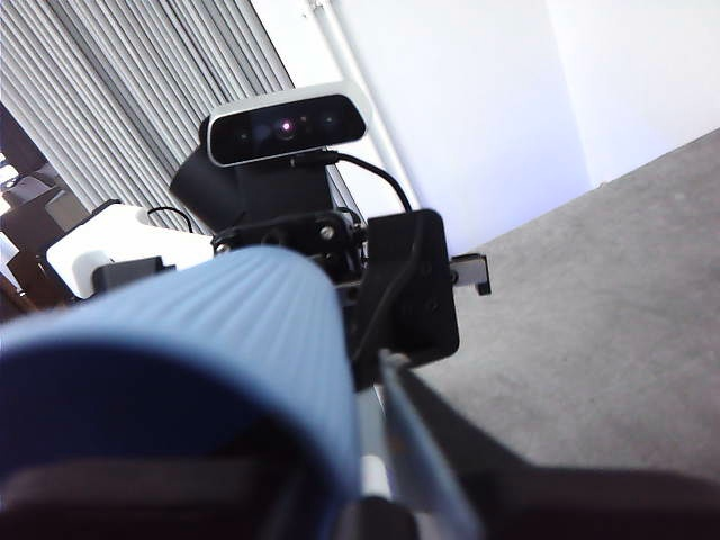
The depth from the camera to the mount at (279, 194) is 0.242 metres.
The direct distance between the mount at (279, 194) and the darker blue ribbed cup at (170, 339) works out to 0.161 metres.
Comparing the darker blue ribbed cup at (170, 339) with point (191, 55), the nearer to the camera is the darker blue ribbed cup at (170, 339).
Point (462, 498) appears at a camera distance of 0.070 metres.
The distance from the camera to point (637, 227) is 0.786 metres.
